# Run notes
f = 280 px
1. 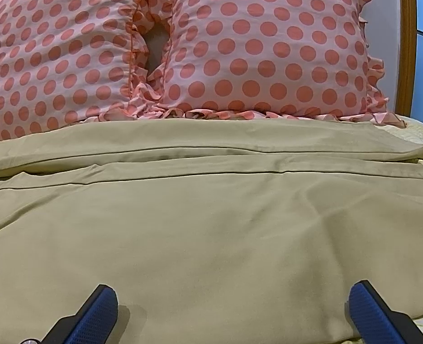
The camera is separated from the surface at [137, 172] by 24cm.
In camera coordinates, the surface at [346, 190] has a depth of 17cm.
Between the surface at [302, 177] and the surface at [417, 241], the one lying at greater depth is the surface at [302, 177].
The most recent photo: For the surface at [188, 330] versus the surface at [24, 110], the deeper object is the surface at [24, 110].
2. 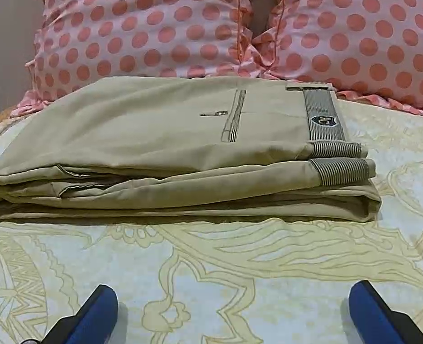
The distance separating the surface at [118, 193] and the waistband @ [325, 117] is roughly 19cm.
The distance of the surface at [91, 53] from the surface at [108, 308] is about 45cm.
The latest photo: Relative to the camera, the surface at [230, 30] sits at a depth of 41cm.
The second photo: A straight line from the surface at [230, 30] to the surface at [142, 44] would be 14cm long.
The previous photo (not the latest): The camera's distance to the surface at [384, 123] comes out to 41cm.
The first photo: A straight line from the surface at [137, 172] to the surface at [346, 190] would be 17cm long.
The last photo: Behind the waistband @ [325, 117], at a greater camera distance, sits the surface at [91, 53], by 18cm.
